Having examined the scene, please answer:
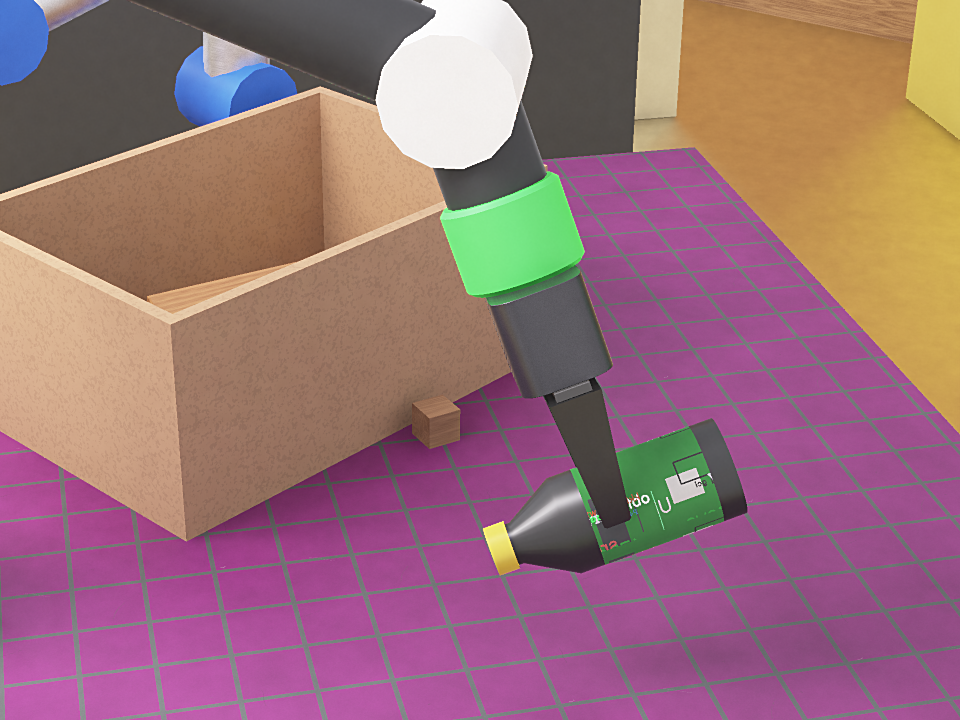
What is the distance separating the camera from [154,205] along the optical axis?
1.511 meters

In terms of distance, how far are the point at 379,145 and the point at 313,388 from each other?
0.310m

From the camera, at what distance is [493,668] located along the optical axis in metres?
1.179

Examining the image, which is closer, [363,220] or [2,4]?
[2,4]

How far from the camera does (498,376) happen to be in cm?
151.4

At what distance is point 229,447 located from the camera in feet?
4.273

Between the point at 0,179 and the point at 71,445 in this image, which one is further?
the point at 0,179

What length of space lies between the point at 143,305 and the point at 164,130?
2.807 ft

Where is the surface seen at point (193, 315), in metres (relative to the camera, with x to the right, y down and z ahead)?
(-0.189, -0.029, 1.234)

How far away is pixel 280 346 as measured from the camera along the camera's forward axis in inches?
51.47

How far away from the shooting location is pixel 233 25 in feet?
3.350

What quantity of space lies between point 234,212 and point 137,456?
0.337m

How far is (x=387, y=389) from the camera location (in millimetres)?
1412

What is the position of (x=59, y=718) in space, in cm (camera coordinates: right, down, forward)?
(-25.5, 21.7, 113.1)

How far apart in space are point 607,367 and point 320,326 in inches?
13.30

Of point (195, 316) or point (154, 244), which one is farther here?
point (154, 244)

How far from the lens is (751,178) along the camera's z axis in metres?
4.072
